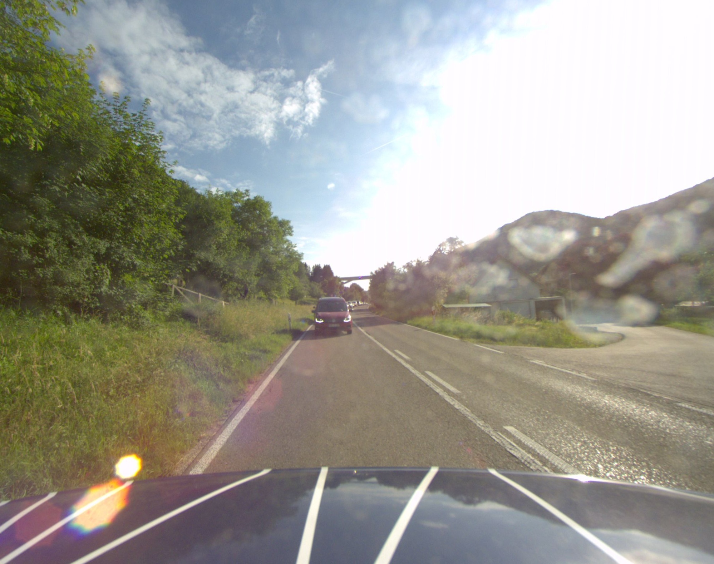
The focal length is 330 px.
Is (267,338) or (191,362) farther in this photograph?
(267,338)

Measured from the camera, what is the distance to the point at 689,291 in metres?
42.9

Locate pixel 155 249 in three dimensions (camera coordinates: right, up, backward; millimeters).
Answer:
(-6991, 1115, -10653)

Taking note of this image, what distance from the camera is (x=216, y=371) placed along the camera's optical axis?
656cm

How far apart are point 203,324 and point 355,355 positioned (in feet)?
24.8

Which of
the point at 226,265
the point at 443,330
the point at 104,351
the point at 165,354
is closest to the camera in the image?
the point at 104,351

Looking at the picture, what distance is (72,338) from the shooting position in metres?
6.50

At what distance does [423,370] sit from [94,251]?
7.95 m

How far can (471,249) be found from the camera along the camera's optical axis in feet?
109

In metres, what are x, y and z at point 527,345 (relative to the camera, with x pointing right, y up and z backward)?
(6.00, -2.30, -12.21)

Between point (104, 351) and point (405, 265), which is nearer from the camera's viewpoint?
point (104, 351)

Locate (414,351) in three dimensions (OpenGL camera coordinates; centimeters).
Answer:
(170, -219, -1017)

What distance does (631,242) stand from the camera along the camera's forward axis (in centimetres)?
4381

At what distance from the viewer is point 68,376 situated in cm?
436

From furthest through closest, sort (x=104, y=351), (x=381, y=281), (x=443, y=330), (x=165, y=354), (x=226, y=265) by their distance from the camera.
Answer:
(x=381, y=281), (x=226, y=265), (x=443, y=330), (x=165, y=354), (x=104, y=351)

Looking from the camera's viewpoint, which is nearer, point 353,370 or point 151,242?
point 353,370

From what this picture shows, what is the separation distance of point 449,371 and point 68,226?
29.6ft

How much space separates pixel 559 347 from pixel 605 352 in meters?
1.22

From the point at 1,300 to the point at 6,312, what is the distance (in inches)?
45.4

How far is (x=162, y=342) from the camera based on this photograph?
8.43 metres

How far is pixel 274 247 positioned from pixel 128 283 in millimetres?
25657

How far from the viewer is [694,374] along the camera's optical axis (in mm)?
7816

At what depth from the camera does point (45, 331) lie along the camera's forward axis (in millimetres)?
5953
